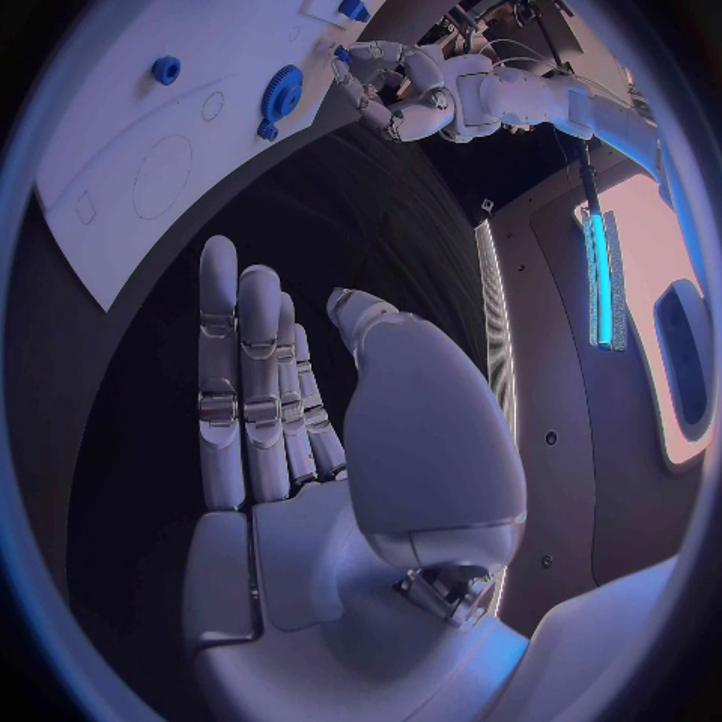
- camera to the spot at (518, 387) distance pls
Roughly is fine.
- 144 centimetres
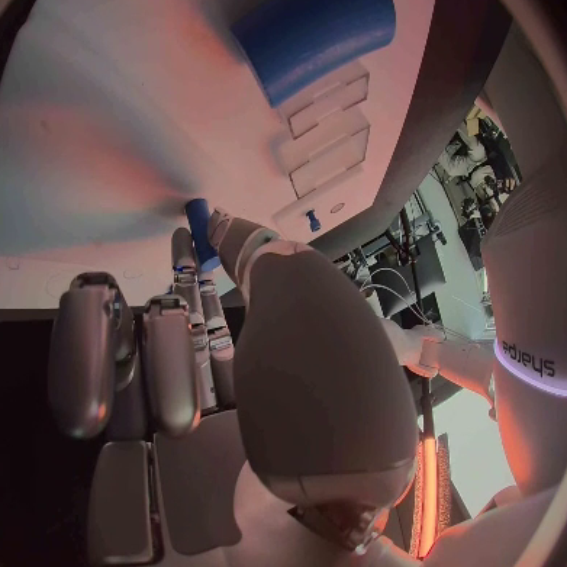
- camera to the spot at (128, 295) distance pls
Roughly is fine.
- 19 centimetres
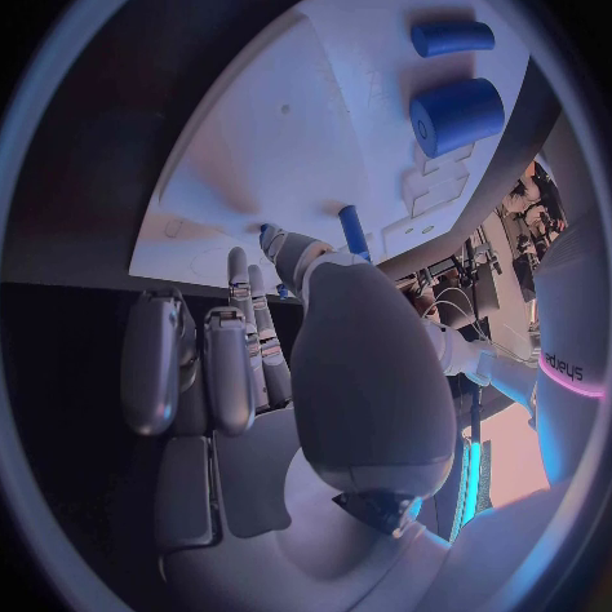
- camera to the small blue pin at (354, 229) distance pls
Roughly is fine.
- 14 centimetres
